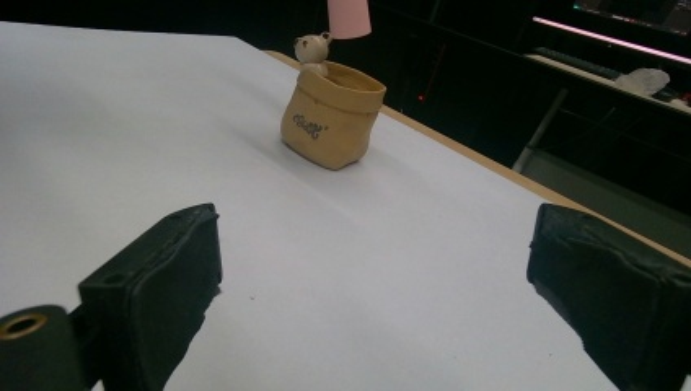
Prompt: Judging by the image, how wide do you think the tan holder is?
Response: I'd estimate 76 millimetres.

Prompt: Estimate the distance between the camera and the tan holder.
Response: Approximately 299 millimetres.

